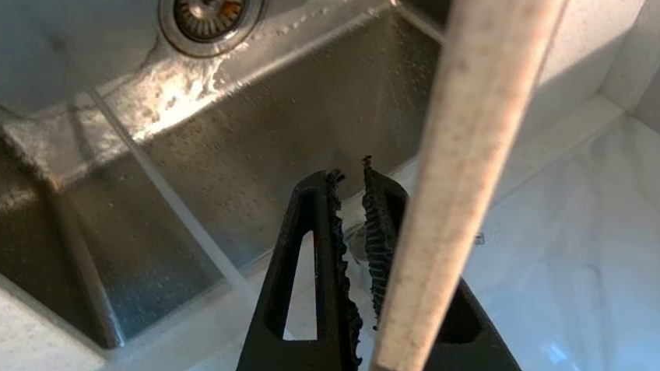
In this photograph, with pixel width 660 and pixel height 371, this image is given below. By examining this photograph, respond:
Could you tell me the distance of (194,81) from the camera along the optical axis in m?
0.557

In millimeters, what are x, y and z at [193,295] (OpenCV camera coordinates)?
(-131, 105, 468)

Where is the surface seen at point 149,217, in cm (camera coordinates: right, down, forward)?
(-19.2, 3.4, 51.8)

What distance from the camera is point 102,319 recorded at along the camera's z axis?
43.1cm

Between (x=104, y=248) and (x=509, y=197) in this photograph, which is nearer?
(x=104, y=248)

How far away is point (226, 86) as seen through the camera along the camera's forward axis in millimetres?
593

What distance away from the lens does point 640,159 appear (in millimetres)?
642

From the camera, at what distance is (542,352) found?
0.502 m

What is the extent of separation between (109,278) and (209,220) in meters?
0.115

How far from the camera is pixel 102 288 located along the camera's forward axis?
45.5 centimetres

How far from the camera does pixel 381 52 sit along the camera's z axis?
0.649m

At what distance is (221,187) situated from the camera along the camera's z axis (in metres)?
0.553

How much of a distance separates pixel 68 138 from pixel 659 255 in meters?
0.642

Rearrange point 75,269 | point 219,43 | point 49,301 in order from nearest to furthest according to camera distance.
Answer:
point 49,301, point 75,269, point 219,43

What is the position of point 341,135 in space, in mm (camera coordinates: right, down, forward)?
(11, -58, 596)

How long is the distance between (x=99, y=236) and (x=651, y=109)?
0.678 m

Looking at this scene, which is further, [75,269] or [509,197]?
[509,197]

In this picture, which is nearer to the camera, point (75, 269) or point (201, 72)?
point (75, 269)

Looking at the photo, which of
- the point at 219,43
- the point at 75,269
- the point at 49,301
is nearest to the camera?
the point at 49,301

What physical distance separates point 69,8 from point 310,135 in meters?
0.282

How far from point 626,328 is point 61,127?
60.0 centimetres

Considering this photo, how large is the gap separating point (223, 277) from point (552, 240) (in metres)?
0.368

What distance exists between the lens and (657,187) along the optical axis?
2.022 feet
